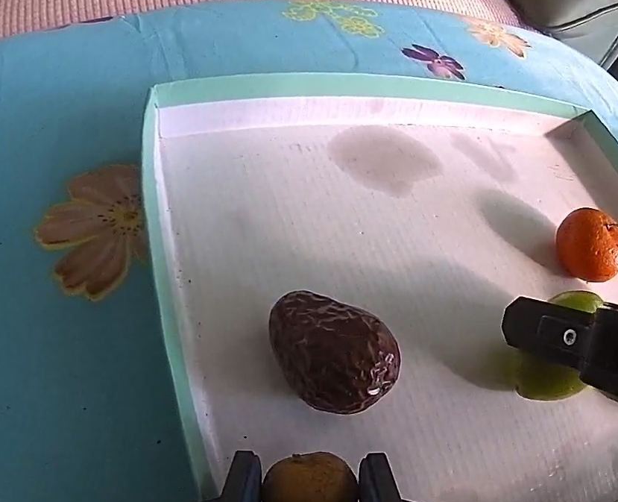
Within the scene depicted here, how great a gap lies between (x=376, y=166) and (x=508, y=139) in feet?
0.36

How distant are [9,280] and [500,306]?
0.21 meters

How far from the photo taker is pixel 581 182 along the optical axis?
10.67 inches

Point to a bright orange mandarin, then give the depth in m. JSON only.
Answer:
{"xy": [589, 242], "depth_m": 0.194}

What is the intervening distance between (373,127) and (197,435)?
0.615ft

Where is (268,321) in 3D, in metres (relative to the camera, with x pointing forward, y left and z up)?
(0.164, 0.015, -0.025)

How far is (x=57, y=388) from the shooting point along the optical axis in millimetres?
136

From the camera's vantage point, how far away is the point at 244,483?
9.3 centimetres

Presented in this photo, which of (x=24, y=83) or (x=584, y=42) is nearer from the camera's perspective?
(x=24, y=83)

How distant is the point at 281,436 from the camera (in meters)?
0.14

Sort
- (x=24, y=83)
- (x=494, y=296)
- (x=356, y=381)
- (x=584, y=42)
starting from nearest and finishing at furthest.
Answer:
(x=356, y=381) → (x=494, y=296) → (x=24, y=83) → (x=584, y=42)

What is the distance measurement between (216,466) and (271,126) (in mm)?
163

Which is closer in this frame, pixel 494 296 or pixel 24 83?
pixel 494 296

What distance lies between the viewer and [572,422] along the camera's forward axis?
16.5cm

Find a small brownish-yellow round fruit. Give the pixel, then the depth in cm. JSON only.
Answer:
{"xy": [309, 492], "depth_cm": 10.5}

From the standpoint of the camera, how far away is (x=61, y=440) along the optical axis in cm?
12.6

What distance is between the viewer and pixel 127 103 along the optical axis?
0.752ft

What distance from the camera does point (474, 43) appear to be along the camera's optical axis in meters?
0.36

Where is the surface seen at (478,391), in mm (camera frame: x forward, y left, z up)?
(164, -67, -53)
